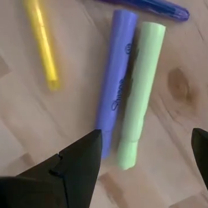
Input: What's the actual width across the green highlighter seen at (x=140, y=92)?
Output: 1.6 cm
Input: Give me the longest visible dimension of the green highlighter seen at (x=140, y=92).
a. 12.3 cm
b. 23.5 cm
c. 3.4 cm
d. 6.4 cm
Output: a
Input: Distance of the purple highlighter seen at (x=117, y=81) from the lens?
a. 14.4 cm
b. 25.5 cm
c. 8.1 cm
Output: a
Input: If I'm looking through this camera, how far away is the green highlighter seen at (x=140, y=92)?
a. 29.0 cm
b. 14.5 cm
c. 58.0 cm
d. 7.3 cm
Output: b
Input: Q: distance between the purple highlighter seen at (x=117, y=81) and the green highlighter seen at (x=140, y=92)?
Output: 2.0 cm
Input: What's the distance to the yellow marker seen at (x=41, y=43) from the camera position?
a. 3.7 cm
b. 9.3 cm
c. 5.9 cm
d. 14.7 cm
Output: d
